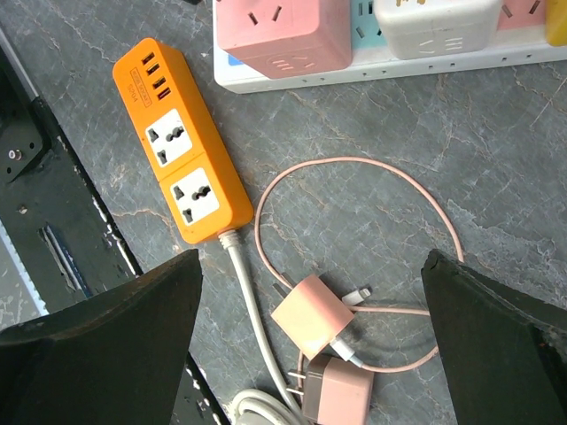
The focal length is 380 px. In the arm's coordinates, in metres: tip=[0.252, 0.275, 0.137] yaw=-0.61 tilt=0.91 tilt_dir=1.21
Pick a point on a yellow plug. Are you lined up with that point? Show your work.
Yellow plug: pixel (173, 123)
Where the gripper would land, going straight down: (369, 233)
Offset right in the image ~ -0.141 m
Offset up in the image ~ 0.082 m
Image right, in the arm's axes = (cos(yaw), sin(yaw)) = (cos(-0.61), sin(-0.61)) = (0.820, -0.573)
Image up, in the arm's axes = (-sin(yaw), cos(yaw)) = (0.573, 0.820)
Move = offset right * image right + offset up * image up = -0.141 * (0.820, -0.573) + 0.082 * (0.573, 0.820) = (-0.069, 0.148) m
Target = tip + move = (0.252, 0.275) + (-0.069, 0.148) = (0.183, 0.423) m
Length of the move = sqrt((-0.069)**2 + 0.148**2) = 0.163 m
Lined up (within 0.02 m)? 0.163 >= 0.02, so no
